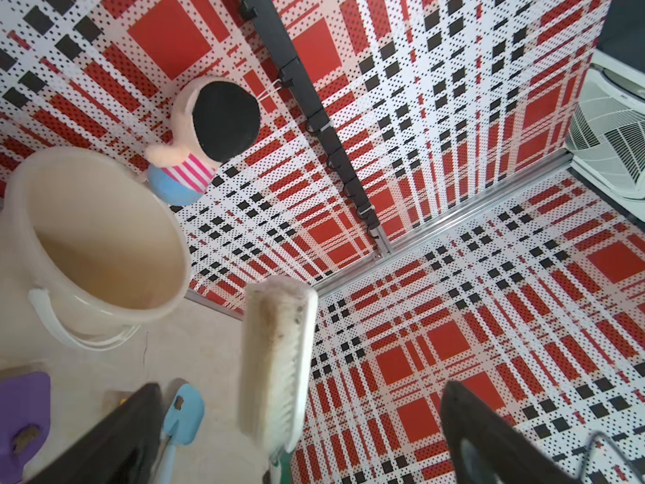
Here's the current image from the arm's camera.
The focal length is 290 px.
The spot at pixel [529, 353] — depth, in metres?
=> Around 0.654 metres
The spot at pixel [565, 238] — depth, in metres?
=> Around 0.717 metres
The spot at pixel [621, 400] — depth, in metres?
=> Around 0.577 metres
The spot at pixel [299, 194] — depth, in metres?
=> Around 0.606 metres
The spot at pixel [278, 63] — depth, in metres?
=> Around 0.355 metres
